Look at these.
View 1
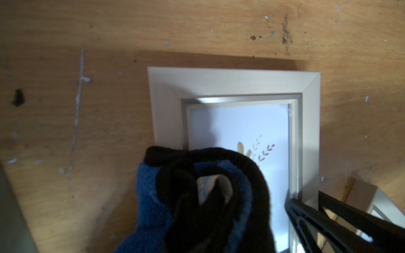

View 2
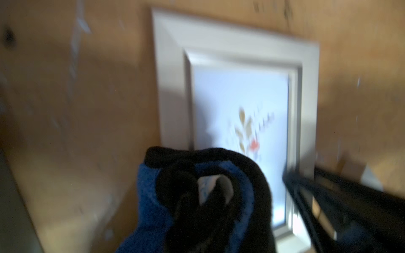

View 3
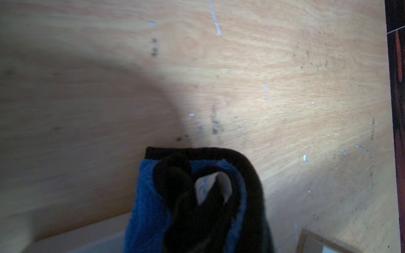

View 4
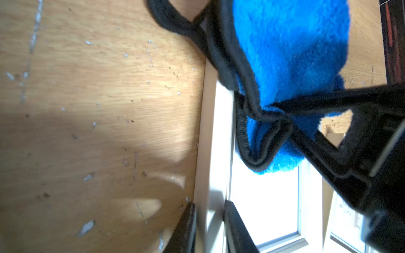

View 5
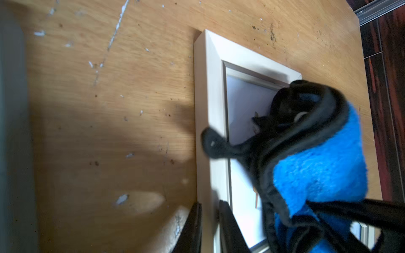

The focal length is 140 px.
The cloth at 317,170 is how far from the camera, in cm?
approximately 9.2 cm
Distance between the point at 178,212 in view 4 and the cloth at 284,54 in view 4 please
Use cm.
approximately 12.0 cm
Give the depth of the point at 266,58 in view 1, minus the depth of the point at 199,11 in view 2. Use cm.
2.5 cm
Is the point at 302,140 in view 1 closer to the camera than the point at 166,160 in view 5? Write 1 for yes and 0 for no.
0
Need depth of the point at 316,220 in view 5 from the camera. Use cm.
approximately 11.1 cm
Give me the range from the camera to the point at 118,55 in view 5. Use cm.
approximately 9.1 cm
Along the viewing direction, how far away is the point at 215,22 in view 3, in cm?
approximately 12.8 cm
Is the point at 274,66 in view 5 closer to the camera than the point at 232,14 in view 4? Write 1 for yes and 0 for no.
0
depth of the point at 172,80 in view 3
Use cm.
approximately 11.1 cm
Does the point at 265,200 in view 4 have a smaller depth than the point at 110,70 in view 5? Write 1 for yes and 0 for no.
0
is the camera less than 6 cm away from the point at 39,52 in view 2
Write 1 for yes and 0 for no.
0
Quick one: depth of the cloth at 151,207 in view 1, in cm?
approximately 6.8 cm
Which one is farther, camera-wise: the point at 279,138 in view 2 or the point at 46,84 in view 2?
the point at 279,138 in view 2
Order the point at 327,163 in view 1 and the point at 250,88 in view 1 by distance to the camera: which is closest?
the point at 250,88 in view 1
